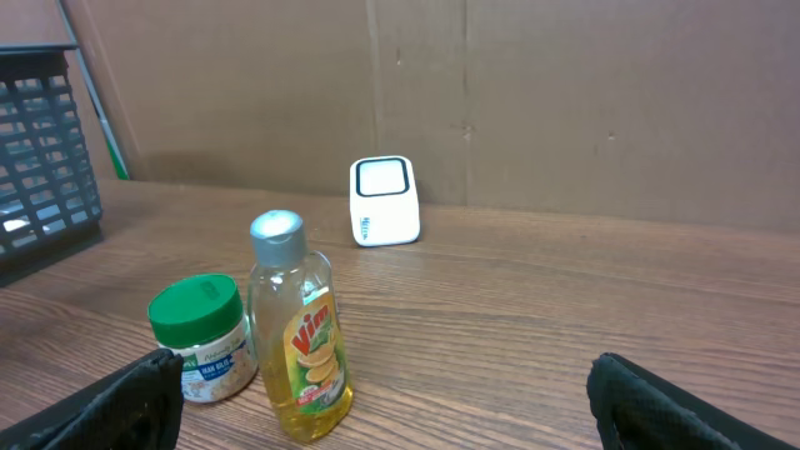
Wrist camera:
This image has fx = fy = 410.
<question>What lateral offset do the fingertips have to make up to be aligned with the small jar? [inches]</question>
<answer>Probably 5.9 inches left.</answer>
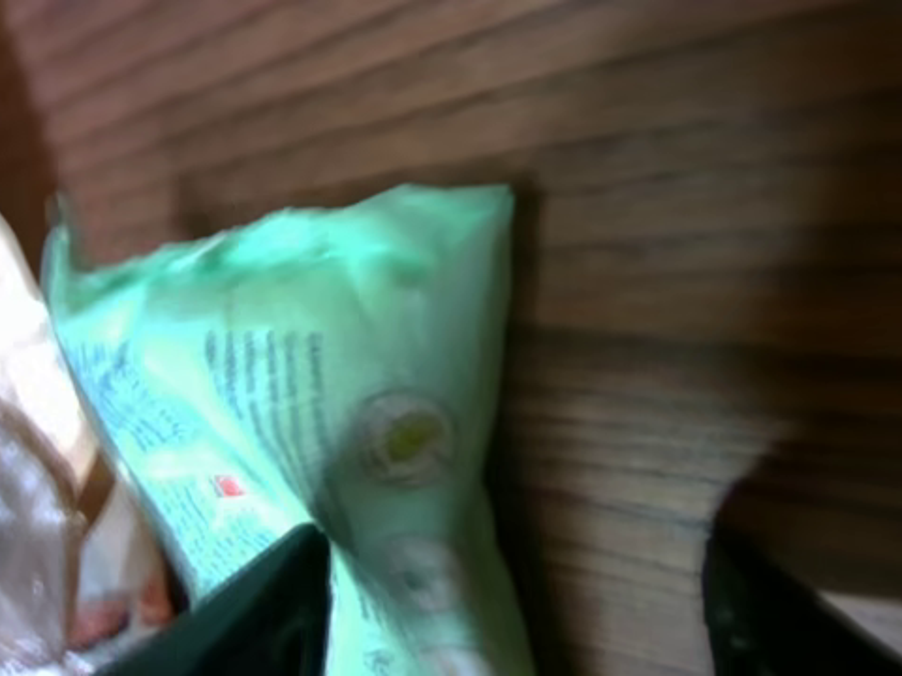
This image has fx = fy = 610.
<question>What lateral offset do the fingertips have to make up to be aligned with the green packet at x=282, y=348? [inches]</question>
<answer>Probably 1.3 inches left.</answer>
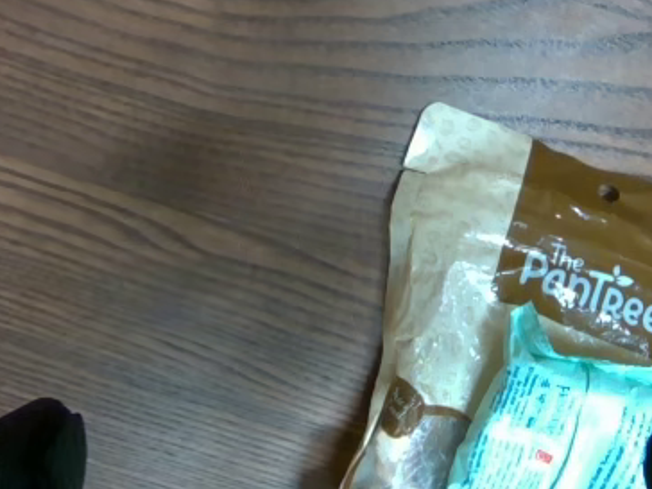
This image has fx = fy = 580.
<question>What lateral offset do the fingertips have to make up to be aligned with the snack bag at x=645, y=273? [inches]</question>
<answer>Probably 4.1 inches right.</answer>
